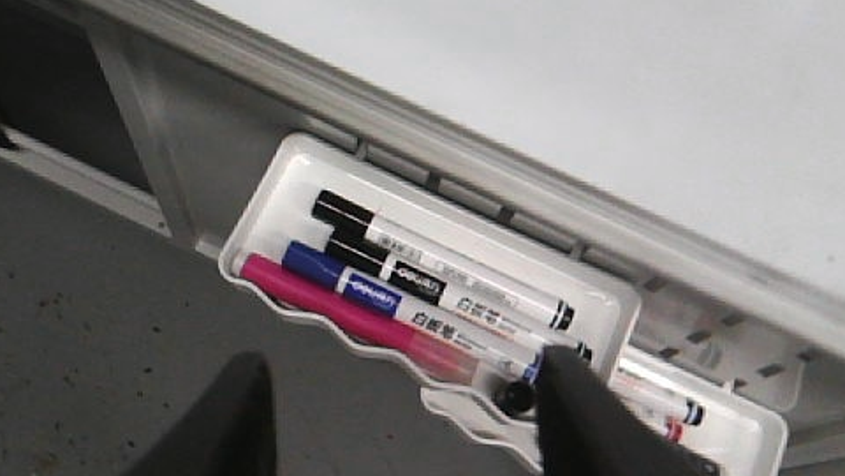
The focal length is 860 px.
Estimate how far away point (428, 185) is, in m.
0.443
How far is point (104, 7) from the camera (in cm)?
30.8
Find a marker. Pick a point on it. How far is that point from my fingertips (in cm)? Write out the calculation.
Where the fingertips would meet: pixel (413, 409), depth ≈ 11.7 cm
Marker: pixel (352, 219), depth ≈ 44.2 cm
Ahead = object depth - fingertip depth = 44.2 - 11.7 = 32.5 cm
Right of the fingertips ≈ -2.9 cm
Down from the fingertips ≈ -0.9 cm
Distance = √(ahead² + right² + down²) = √(32.5² + (-2.9)² + (-0.9)²) = 32.6 cm
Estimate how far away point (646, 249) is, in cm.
28.6
